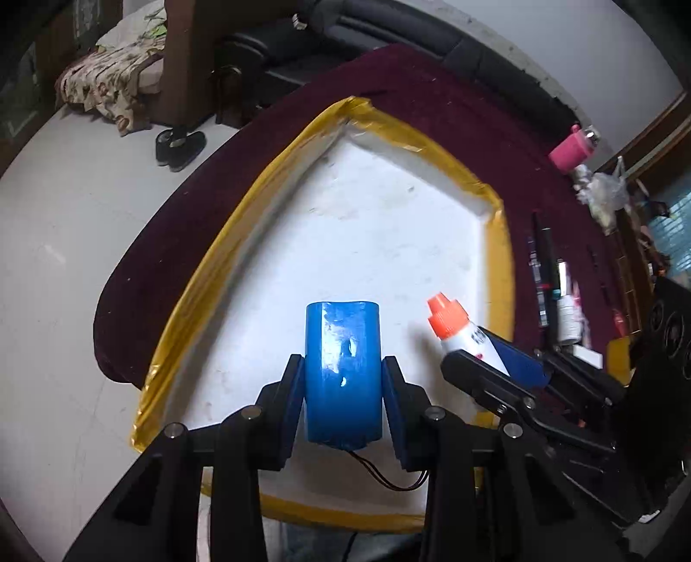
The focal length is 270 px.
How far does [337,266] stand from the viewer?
17.3 centimetres

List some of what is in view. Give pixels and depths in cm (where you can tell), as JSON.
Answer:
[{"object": "blue cylinder", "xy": [343, 368], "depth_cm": 11.1}, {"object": "white tray", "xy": [389, 242], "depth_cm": 19.6}, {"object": "bottle", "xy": [458, 333], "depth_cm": 12.1}, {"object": "pink cup", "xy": [572, 151]}]

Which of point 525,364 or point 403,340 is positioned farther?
point 403,340

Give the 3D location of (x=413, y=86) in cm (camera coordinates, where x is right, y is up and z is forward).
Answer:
(11.8, 34.9, 34.1)

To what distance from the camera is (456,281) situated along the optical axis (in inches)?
8.14

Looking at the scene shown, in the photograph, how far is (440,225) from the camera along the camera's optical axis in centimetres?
22.5

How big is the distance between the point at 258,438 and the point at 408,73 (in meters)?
0.559

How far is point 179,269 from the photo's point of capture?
0.141 m

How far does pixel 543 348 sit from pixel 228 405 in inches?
11.88

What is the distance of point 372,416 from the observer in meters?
0.104

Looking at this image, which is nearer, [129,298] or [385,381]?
[385,381]

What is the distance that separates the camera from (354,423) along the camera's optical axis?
10.3cm

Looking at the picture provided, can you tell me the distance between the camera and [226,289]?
0.139 metres

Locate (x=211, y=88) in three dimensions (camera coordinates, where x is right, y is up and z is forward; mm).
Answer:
(-648, 996, 896)

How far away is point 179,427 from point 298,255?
0.124m

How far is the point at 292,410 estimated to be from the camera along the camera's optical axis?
0.087 meters

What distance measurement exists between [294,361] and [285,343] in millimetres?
37

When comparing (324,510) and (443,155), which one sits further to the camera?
(443,155)
